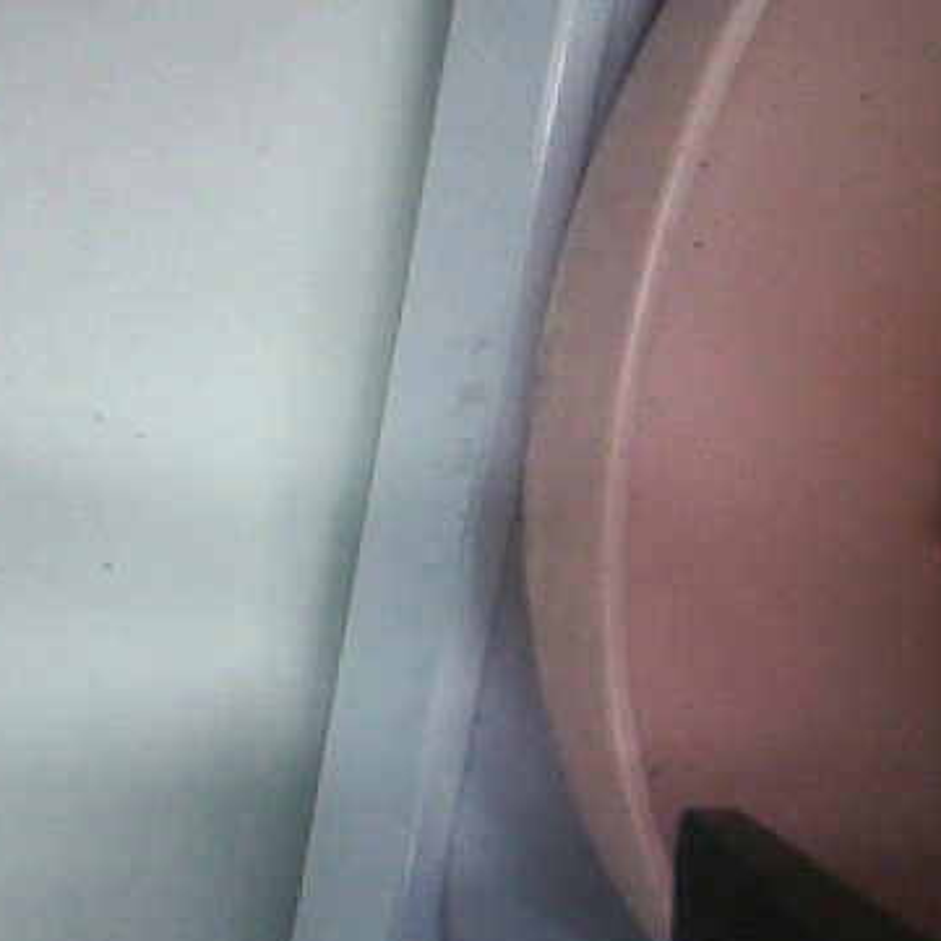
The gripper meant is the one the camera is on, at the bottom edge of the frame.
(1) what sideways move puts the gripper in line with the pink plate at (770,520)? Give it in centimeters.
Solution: Right 7.1 cm
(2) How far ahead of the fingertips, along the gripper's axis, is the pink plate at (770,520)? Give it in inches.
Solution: 3.1 in
